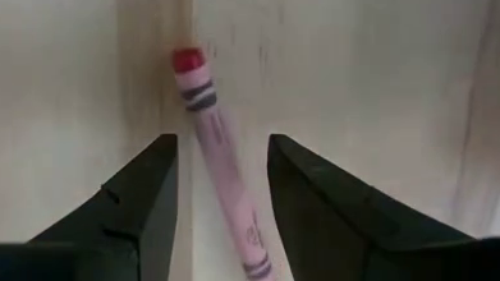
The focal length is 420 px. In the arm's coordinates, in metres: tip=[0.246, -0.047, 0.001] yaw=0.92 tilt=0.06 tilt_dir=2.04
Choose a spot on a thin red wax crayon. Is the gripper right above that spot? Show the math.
Thin red wax crayon: pixel (223, 174)
Spot straight below the gripper: (229, 143)
Gap right in the picture ≈ -0.002 m
Gap up in the picture ≈ -0.010 m
Picture right, in the arm's axes = (cos(yaw), sin(yaw)) = (cos(0.92), sin(0.92)) = (0.606, 0.796)
Picture up, in the arm's axes = (-sin(yaw), cos(yaw)) = (-0.796, 0.606)
Move = gap right × picture right + gap up × picture up = -0.002 × (0.606, 0.796) + (-0.010) × (-0.796, 0.606) = (0.007, -0.008) m
Target = tip + move = (0.246, -0.047) + (0.007, -0.008) = (0.253, -0.055) m
Length of the move = √(0.007² + (-0.008)²) = 0.011 m
Lined up (within 0.02 m)? 0.011 < 0.02, so yes
